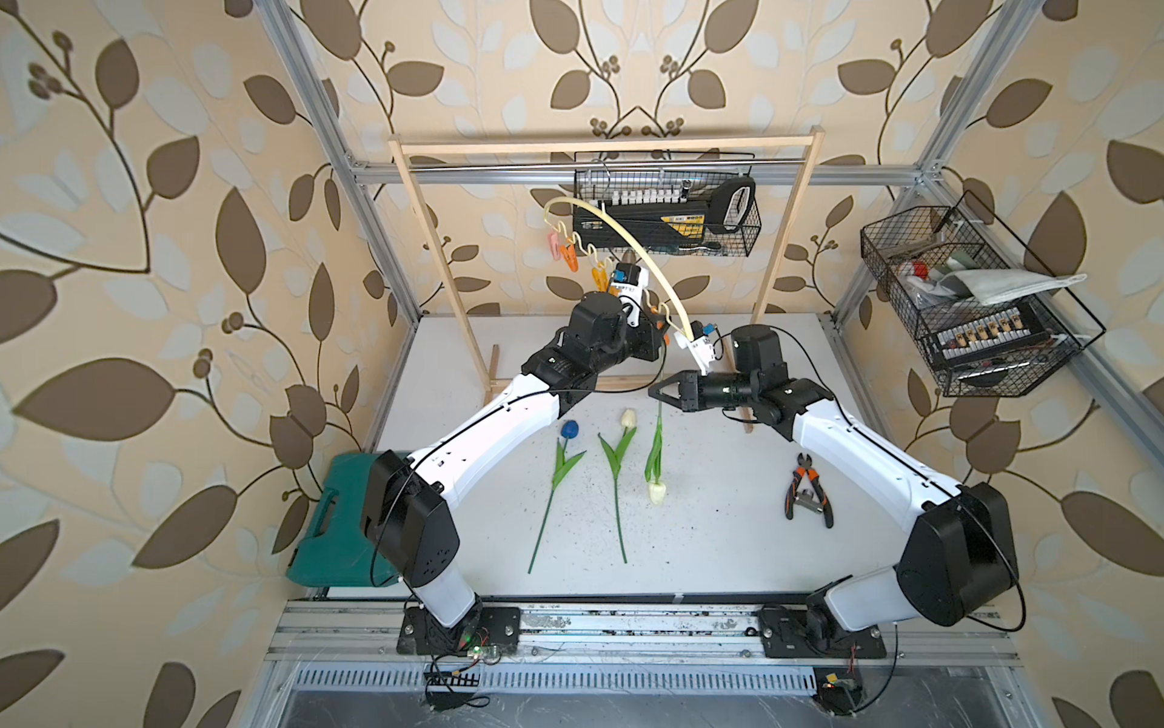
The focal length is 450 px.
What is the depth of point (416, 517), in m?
0.428
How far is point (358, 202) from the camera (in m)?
0.973
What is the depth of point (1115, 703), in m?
0.601
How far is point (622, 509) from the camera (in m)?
0.891
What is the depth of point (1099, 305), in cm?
61.0
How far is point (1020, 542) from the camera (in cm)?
71.2
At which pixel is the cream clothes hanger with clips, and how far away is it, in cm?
(660, 306), 71.0 cm
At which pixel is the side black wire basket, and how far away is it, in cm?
(967, 292), 66.0 cm
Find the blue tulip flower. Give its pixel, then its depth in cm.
(570, 428), 97.9 cm
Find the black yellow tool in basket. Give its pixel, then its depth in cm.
(694, 228), 84.7 cm
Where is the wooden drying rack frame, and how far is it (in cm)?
(815, 135), 62.5 cm
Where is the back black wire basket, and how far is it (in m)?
(641, 204), 0.845 m
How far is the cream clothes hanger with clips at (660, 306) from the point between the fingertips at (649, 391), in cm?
15.8
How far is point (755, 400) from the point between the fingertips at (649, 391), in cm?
19.9
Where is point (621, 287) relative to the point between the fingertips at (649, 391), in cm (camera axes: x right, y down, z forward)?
-5.4, -16.4, -11.3
